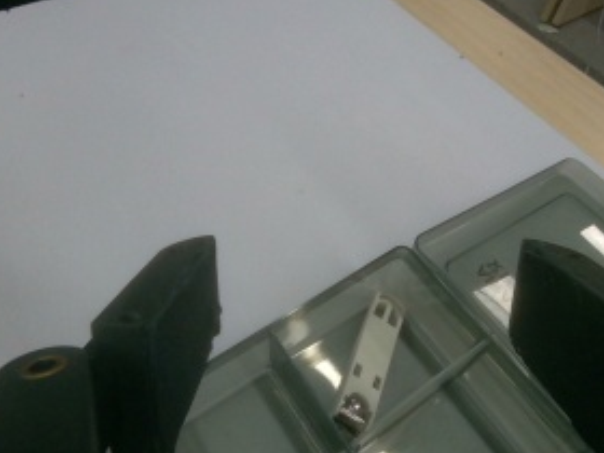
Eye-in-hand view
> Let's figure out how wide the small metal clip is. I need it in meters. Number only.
0.013
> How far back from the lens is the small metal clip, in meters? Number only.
0.179
